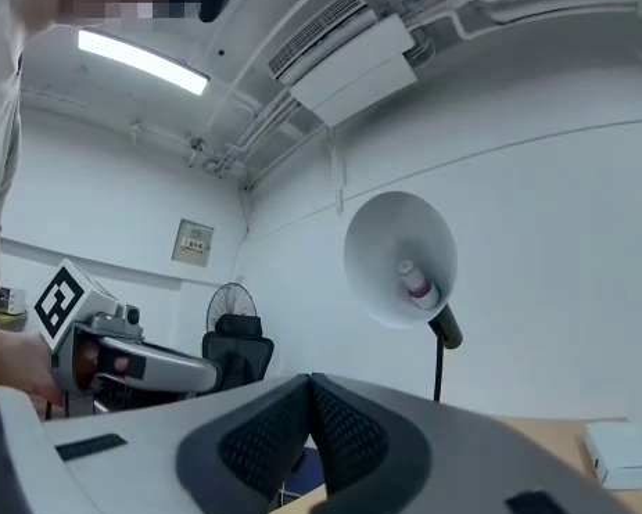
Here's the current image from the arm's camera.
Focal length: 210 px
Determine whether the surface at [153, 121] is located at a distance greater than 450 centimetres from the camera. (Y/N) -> N
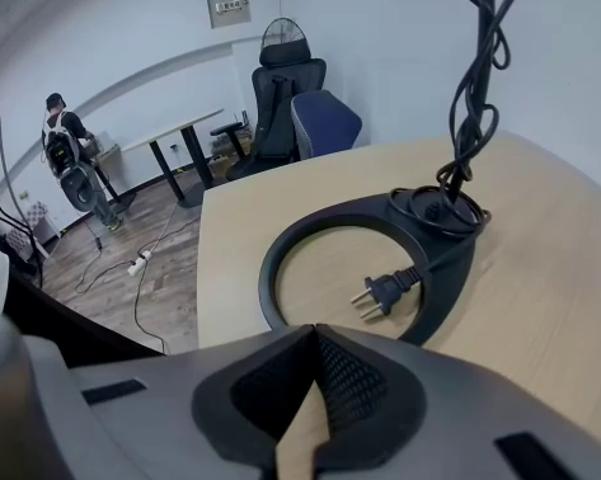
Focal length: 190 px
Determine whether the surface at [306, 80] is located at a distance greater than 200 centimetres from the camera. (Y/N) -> N
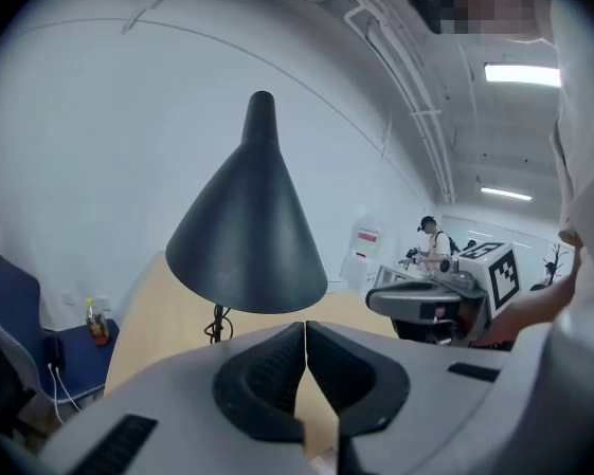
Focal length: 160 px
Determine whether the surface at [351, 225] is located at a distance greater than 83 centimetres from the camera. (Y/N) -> Y
